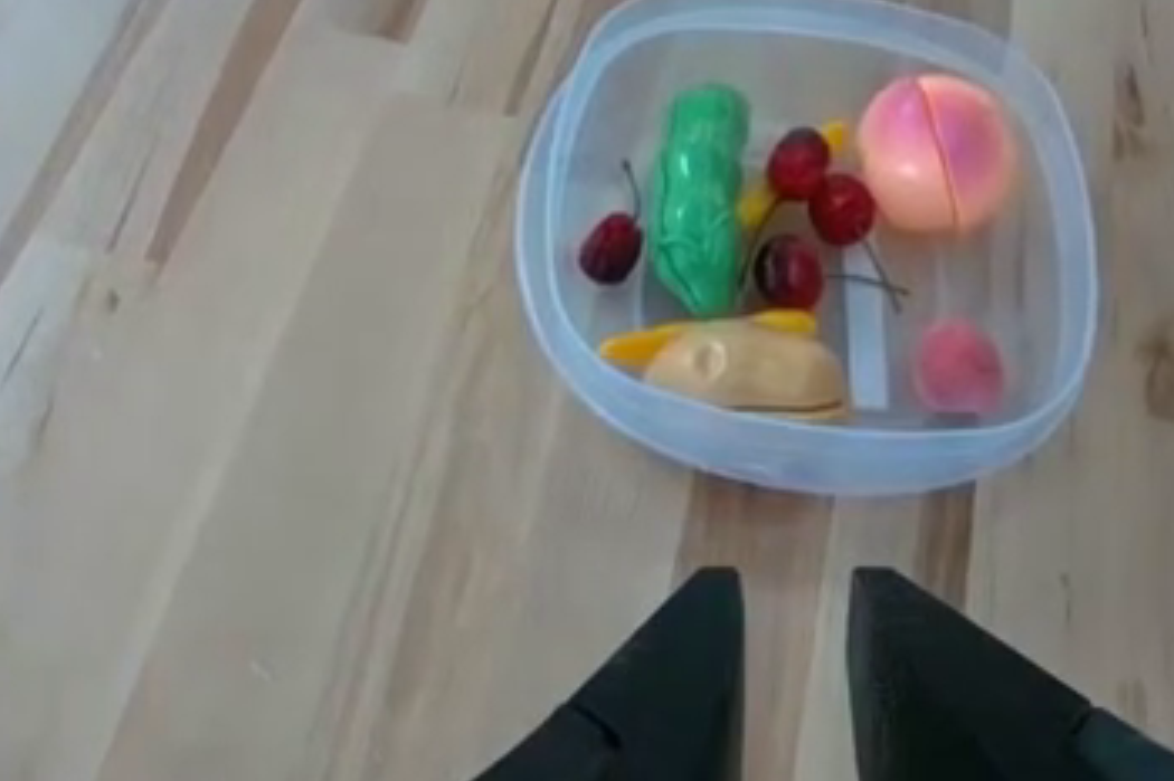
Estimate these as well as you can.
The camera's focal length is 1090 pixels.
[request] Find the true width of the peach ball at pixel (934, 129). (Unit: cm) Format: JSON
[reply] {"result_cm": 4.9}
[request] please estimate depth for the peach ball at pixel (934, 129)
(Unit: cm) Format: JSON
[reply] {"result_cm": 34.0}
[request] Estimate the camera's range to the green pepper. (Unit: cm) Format: JSON
[reply] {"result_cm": 33.6}
[request] Not the pixel distance, the real one: how far is the green pepper at pixel (696, 186) from the peach ball at pixel (934, 129) in cm? Format: JSON
[reply] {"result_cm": 7.7}
